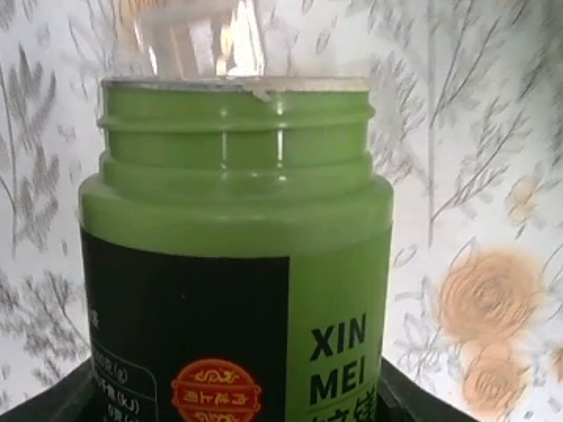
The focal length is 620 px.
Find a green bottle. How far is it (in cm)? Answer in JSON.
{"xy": [236, 204], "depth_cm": 7.6}
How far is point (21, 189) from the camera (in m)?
0.227
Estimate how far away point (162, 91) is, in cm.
7.5
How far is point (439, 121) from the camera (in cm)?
23.5
